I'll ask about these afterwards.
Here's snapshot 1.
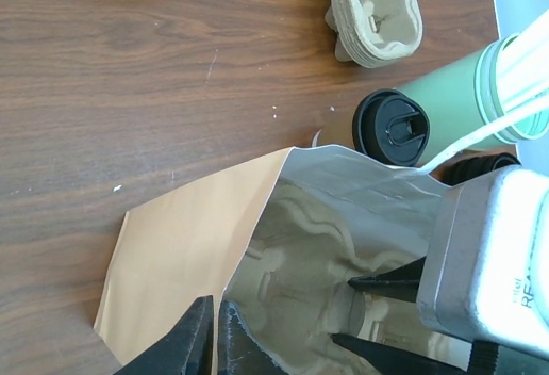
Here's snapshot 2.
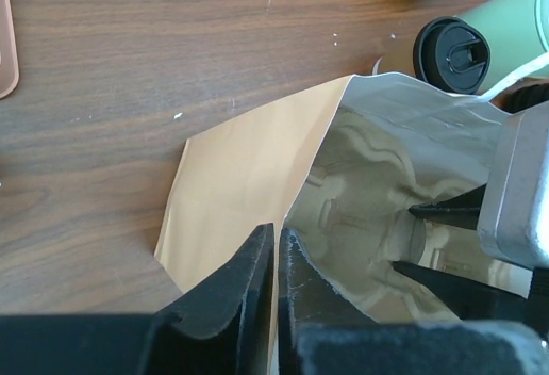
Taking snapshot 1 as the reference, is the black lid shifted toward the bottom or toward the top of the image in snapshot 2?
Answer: toward the top
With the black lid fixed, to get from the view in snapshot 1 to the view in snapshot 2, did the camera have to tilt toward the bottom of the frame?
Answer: yes
